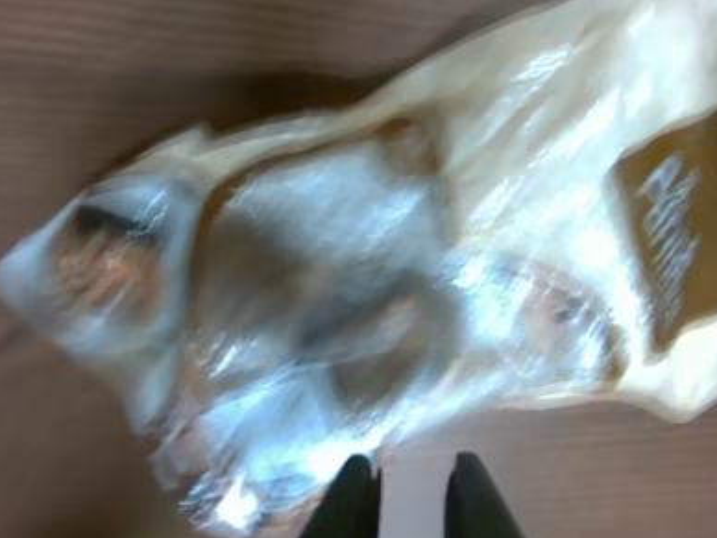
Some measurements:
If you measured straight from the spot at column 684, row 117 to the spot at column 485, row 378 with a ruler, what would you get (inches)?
Around 4.0 inches
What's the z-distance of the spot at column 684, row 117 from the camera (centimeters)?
Around 16.8 centimeters
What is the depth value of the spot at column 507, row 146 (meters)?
Around 0.173 meters
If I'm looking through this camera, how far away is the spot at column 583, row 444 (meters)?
Around 0.234 meters
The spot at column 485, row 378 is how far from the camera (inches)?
Around 7.8 inches
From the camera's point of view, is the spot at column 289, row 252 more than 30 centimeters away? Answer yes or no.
No
